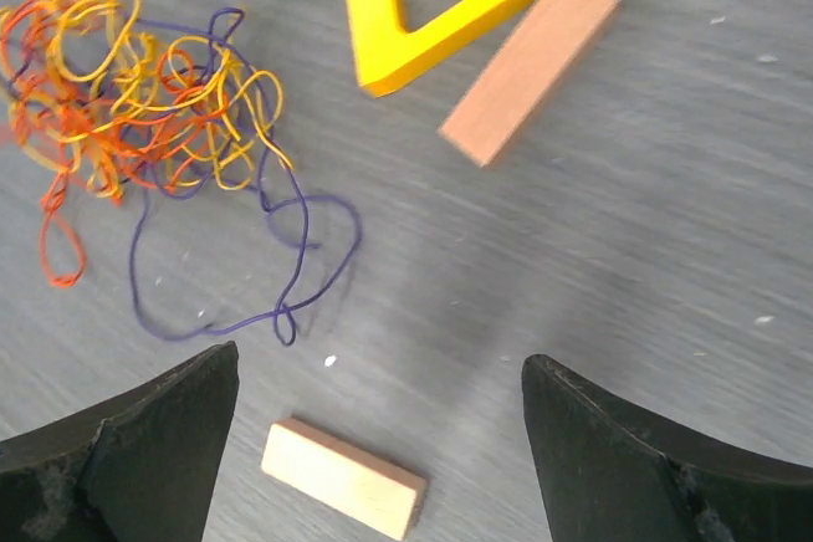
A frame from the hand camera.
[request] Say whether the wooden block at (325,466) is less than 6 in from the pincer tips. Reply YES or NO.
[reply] YES
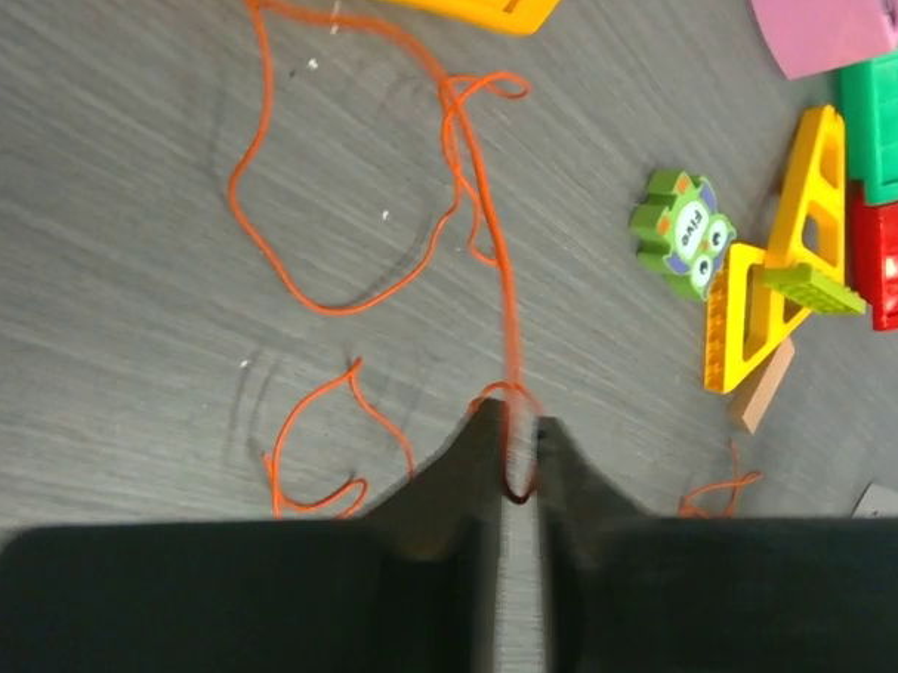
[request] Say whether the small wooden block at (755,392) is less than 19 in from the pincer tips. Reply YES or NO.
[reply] YES
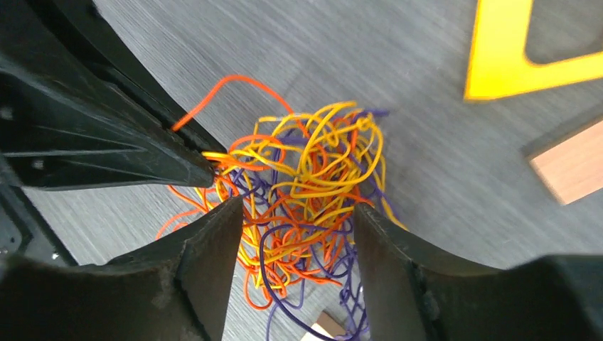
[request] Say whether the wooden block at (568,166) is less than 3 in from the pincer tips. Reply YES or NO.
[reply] NO
